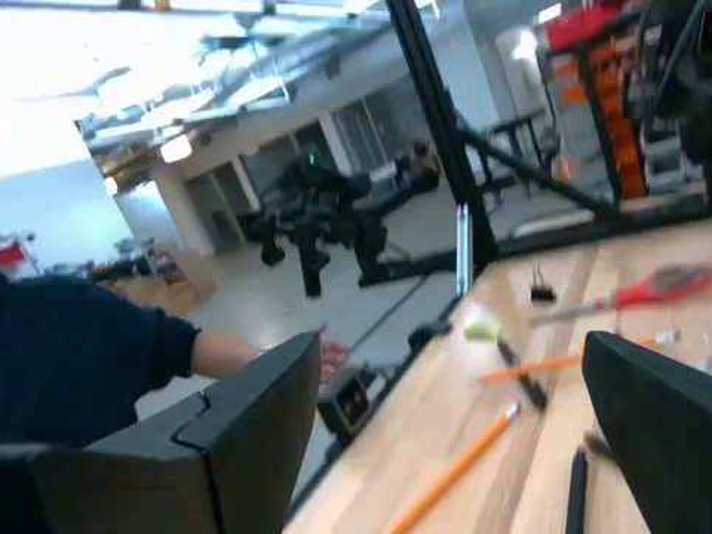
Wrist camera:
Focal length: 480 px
distant one of the surface at (356, 77), the surface at (660, 499) ... surface at (356, 77)
distance the surface at (116, 141) to the surface at (356, 77) (m) ... 2.54
camera range to the surface at (220, 287) (m) ... 5.49
the surface at (660, 499) → the surface at (15, 171) length (m) ... 5.66
the surface at (300, 43) depth value (m) ... 4.97
camera depth of the surface at (15, 171) (m) ... 4.68
